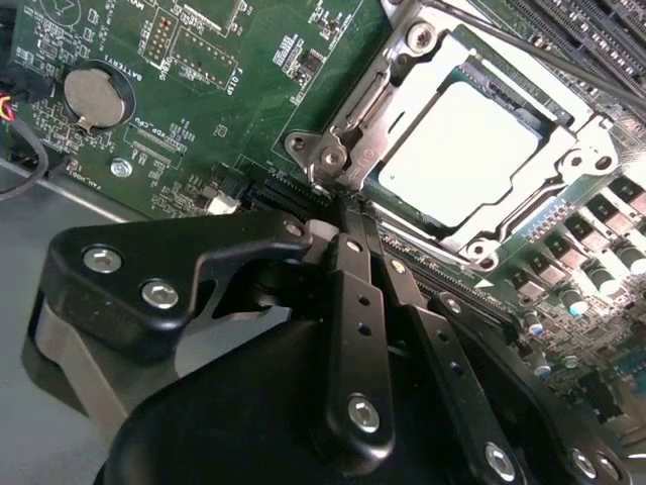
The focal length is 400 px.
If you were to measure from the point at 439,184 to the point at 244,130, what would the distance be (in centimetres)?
7.2

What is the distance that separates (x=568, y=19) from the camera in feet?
0.380

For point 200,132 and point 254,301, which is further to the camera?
point 200,132

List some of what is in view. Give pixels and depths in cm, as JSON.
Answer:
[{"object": "coin battery", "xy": [97, 96], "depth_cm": 13.2}, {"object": "cpu cover", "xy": [404, 76], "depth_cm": 12.5}, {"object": "metal lever hook", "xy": [332, 154], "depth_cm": 14.1}]

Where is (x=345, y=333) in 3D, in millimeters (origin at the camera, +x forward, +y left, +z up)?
(78, -5, -18)

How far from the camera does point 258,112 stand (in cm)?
13.9

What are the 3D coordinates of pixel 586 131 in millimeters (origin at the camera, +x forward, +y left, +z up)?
(134, -90, 37)

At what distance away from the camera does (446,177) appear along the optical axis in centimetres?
14.0

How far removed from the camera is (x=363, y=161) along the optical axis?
0.455 feet

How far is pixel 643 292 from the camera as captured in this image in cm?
17.5

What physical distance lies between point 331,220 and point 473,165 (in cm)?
5.3

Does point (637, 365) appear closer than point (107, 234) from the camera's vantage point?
No

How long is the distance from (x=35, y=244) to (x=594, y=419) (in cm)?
26.3

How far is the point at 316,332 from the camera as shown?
0.085 meters

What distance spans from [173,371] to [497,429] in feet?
0.193

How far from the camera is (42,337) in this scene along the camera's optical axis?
7.2 centimetres

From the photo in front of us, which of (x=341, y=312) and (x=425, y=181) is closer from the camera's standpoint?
(x=341, y=312)

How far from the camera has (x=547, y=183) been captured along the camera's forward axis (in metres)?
0.145
